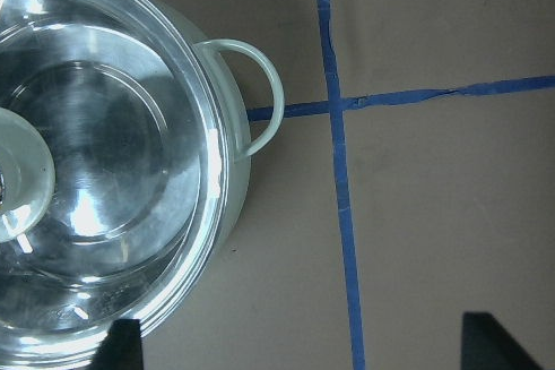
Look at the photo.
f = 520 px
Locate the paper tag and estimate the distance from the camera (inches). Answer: not found
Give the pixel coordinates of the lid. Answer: (110, 158)
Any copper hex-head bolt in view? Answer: nope
